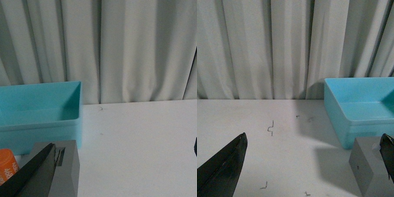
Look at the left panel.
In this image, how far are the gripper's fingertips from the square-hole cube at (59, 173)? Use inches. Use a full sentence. The separation between the fingertips and the square-hole cube at (59, 173) measures 9.2 in.
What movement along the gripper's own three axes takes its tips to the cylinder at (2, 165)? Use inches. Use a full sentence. In the end effector's own frame, reaching the cylinder at (2, 165) takes a move of 7.8 in to the left, 7.4 in down and 5.7 in forward.
